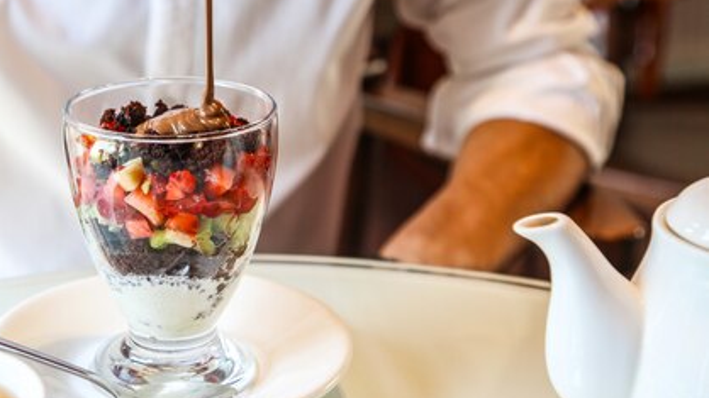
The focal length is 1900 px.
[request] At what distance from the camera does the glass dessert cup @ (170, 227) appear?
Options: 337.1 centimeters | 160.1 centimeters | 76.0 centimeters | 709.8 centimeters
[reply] 76.0 centimeters
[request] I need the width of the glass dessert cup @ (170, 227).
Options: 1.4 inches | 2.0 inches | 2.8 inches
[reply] 2.8 inches
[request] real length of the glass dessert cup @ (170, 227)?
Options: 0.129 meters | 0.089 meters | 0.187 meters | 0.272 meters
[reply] 0.129 meters
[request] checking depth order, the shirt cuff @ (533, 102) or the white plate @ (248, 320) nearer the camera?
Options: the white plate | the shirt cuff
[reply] the white plate
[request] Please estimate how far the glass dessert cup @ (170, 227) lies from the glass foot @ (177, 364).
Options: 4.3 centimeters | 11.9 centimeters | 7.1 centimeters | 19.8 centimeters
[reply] 7.1 centimeters
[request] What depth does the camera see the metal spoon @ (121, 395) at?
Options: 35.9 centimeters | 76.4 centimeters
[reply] 76.4 centimeters
